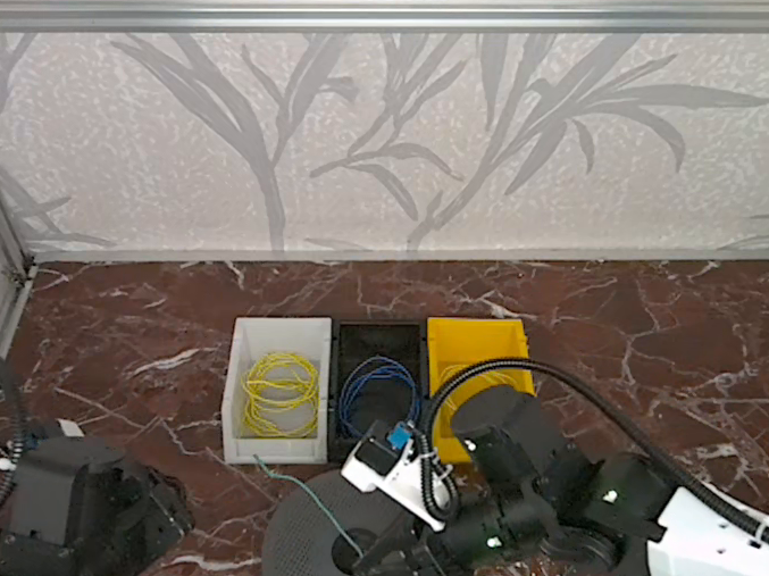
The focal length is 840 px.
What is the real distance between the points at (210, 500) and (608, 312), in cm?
60.1
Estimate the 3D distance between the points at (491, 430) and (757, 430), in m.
0.601
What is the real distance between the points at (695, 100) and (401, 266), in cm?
45.3
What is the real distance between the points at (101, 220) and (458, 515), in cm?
79.8
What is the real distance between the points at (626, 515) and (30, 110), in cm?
90.4
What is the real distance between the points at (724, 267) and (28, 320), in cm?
100.8
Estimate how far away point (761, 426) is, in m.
1.057
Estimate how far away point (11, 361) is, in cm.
112.0
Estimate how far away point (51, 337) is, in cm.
114.8
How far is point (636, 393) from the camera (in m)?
1.088
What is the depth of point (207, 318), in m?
1.174
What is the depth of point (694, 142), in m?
1.137
